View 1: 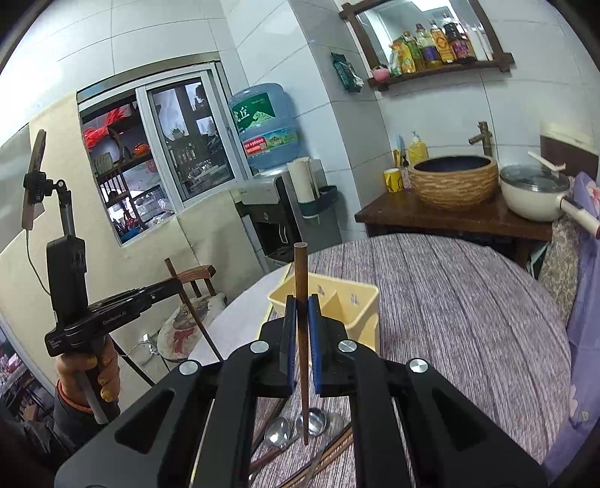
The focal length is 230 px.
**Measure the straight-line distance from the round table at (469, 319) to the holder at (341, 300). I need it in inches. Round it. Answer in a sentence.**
Going straight from the round table at (469, 319) to the holder at (341, 300) covers 10 inches.

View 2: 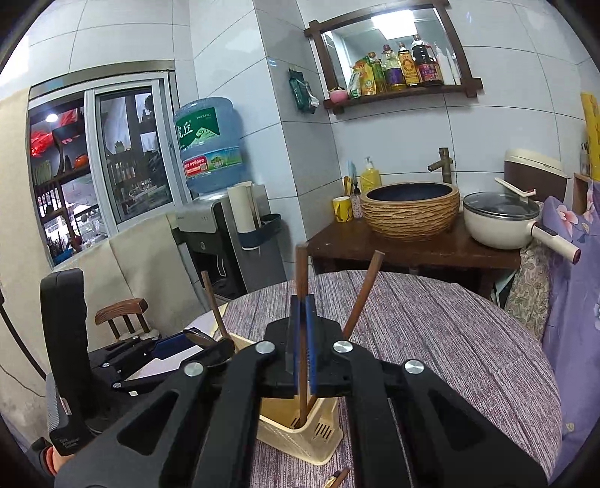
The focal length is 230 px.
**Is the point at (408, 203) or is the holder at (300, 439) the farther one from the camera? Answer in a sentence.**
Of the point at (408, 203) and the holder at (300, 439), the one with the larger depth is the point at (408, 203).

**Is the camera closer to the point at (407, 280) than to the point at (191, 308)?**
yes

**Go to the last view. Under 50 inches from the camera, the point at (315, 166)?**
yes

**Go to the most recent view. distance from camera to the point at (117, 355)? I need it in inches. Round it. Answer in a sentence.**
In camera coordinates, the point at (117, 355) has a depth of 5 inches.

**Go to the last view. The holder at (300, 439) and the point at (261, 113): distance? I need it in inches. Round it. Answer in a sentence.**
The segment joining the holder at (300, 439) and the point at (261, 113) has a length of 38 inches.

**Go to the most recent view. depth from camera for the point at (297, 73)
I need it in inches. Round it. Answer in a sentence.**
In camera coordinates, the point at (297, 73) has a depth of 32 inches.

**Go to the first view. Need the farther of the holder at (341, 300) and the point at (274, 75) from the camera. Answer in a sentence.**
Depth comparison of the holder at (341, 300) and the point at (274, 75): the farther is the point at (274, 75).

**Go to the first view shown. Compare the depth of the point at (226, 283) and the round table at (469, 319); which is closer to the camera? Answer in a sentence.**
Between the point at (226, 283) and the round table at (469, 319), the one that comes first in depth is the round table at (469, 319).

